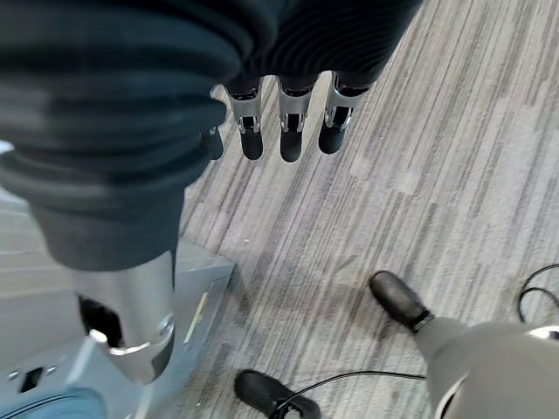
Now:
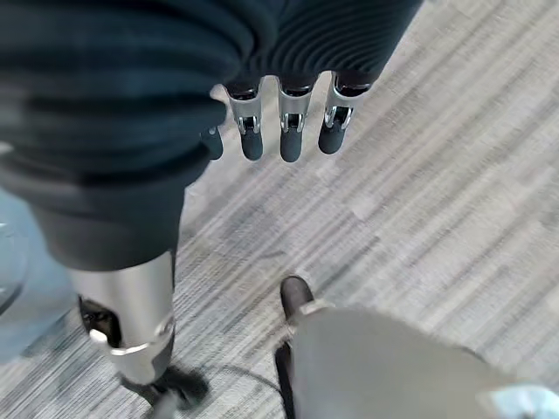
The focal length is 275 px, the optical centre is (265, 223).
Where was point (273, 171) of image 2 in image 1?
[311, 188]
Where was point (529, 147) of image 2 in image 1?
[520, 72]
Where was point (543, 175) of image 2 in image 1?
[543, 89]
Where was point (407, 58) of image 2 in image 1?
hidden
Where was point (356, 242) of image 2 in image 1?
[417, 216]
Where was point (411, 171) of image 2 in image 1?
[433, 134]
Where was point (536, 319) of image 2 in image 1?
out of view
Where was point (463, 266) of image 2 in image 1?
[519, 195]
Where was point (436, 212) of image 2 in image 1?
[472, 159]
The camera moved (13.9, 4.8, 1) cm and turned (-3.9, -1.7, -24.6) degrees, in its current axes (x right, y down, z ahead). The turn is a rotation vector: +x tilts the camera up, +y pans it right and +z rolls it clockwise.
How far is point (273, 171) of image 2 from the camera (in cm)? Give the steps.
Match in image 1: (311, 188)
Lens distortion: small
With the camera's turn undone = (311, 188) rotated by (3.9, 1.7, 24.6) degrees = (334, 194)
Parallax in x = 334 - 273 = 61 px
Pixels from centre = 334 - 265 = 69 px
Depth = (focal length * move right - pixels from centre * move ahead) / parallax = (275 * 13.9 - 69 * 1) / 61 = (3822.5 - 69) / 61 = 3753.5 / 61 = 61.5 cm
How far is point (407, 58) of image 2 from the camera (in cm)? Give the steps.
Match in image 1: hidden, so can't triangulate
Estimated depth ≈ 59.8 cm
